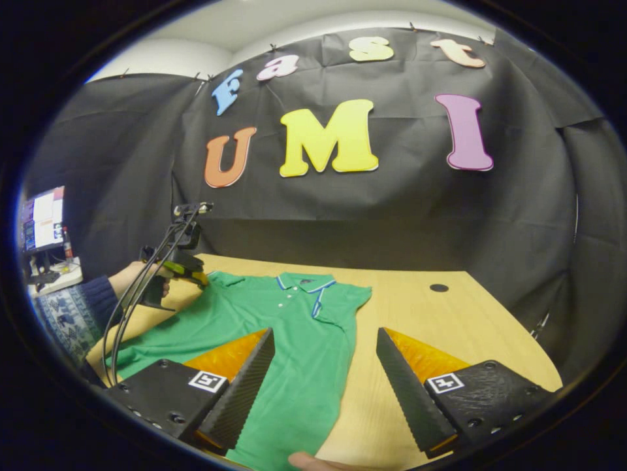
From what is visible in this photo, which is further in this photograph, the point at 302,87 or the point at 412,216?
the point at 302,87

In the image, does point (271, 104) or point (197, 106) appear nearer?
point (271, 104)

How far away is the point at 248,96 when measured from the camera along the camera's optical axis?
768 mm

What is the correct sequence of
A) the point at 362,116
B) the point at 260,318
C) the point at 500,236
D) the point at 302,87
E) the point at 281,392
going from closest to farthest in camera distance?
the point at 281,392 → the point at 260,318 → the point at 500,236 → the point at 362,116 → the point at 302,87

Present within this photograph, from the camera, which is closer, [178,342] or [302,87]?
[178,342]

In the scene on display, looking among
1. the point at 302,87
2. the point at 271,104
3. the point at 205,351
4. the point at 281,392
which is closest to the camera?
the point at 281,392

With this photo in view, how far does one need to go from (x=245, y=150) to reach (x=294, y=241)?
485 millimetres

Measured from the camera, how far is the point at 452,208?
1.649ft

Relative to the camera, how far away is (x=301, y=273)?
0.627 m

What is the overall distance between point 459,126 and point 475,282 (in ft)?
1.739

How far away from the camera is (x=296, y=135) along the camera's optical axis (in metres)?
0.671

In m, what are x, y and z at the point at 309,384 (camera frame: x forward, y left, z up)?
(0.214, 0.010, -0.230)

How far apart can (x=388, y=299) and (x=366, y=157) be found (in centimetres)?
46.1

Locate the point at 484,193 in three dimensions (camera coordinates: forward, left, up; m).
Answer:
(0.443, -0.497, 0.145)

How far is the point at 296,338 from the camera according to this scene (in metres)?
0.326

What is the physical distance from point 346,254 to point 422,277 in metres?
0.259

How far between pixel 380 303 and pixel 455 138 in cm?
56.3

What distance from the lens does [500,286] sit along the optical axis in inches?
17.68

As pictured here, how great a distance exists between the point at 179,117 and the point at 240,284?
126.3 centimetres

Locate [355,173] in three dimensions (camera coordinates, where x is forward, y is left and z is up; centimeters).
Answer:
(60.1, -12.6, 21.5)

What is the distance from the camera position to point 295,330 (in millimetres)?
351

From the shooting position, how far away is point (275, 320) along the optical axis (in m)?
0.381

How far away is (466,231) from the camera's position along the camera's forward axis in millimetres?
502
